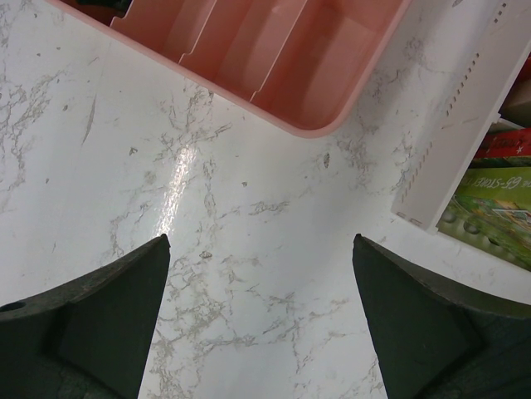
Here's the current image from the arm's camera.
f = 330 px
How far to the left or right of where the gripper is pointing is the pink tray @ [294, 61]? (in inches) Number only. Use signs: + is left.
-1.2

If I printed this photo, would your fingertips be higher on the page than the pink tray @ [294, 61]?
no

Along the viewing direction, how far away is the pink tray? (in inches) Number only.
11.6

